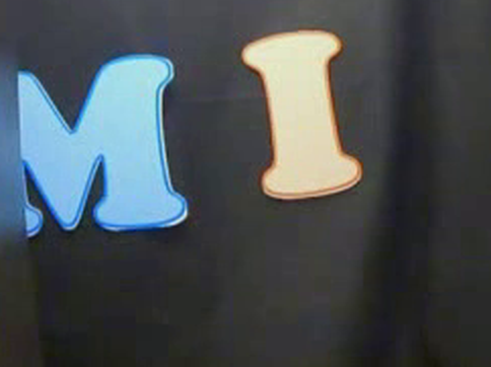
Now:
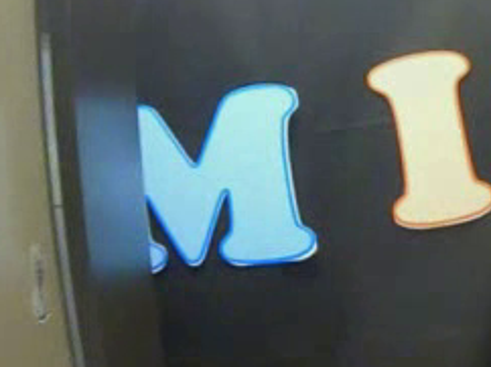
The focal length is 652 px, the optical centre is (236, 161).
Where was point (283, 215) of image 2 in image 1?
[155, 182]
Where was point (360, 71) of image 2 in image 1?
[235, 47]
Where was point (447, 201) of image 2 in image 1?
[314, 173]
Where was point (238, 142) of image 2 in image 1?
[114, 110]
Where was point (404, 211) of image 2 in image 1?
[272, 182]
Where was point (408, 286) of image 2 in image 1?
[275, 255]
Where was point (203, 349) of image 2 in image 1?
[76, 311]
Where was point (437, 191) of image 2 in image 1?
[304, 163]
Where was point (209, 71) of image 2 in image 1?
[90, 41]
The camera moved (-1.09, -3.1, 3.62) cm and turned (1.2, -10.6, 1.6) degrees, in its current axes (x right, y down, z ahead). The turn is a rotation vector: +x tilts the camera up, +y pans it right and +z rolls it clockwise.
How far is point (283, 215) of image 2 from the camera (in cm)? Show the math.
In image 1: (155, 182)
Lens distortion: too large to triangulate
Estimated depth ~ 103.8 cm
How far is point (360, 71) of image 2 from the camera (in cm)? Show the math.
In image 1: (235, 47)
Lens distortion: too large to triangulate
Estimated depth ~ 108.0 cm
